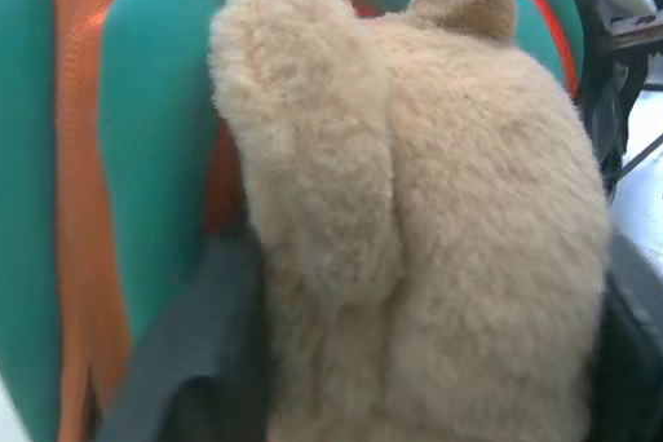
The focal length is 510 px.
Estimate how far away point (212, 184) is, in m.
0.09
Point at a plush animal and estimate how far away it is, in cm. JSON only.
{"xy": [421, 234], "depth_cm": 6.6}
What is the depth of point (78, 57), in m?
0.09
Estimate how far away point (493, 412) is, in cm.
6.5
